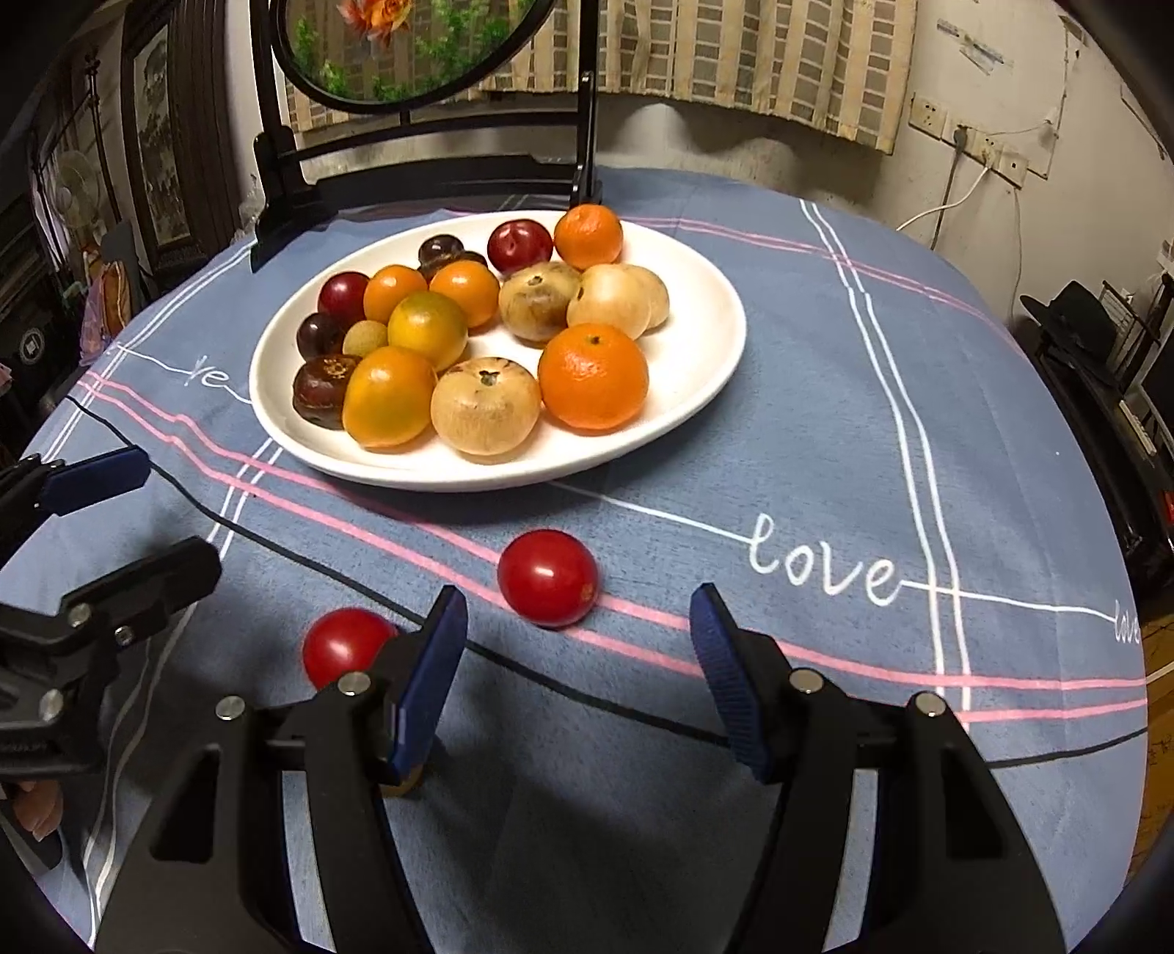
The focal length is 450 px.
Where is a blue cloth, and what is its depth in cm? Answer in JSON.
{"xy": [886, 498], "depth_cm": 16.1}
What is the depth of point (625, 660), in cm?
13.1
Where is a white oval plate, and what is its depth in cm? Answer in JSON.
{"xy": [695, 352], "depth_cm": 20.6}
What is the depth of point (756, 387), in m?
0.20
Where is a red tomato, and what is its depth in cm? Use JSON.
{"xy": [548, 574], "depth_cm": 12.5}
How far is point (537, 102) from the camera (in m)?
0.68
